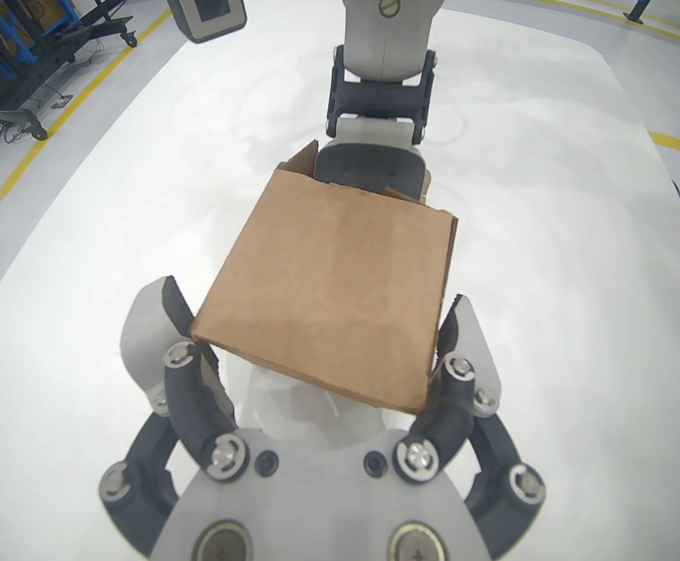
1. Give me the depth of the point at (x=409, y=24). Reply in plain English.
The depth is 4.0 in.
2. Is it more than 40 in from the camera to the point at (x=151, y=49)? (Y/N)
Y.
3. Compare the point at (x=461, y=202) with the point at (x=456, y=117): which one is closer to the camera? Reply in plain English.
The point at (x=461, y=202) is the nearer one.
